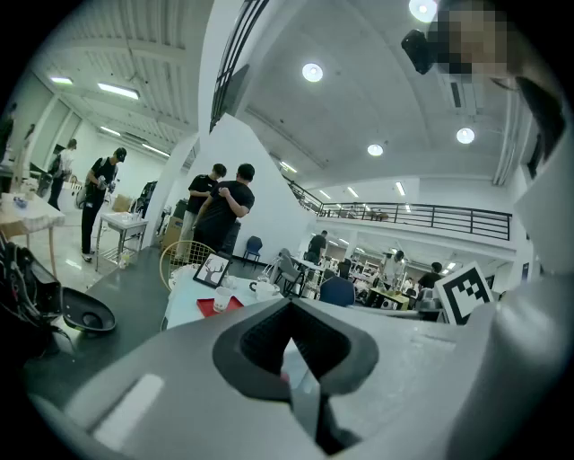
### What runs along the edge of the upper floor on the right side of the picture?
A black railing

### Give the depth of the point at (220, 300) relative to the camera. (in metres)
about 0.46 m

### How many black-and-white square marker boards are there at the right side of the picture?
One

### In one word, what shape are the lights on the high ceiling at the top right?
Round

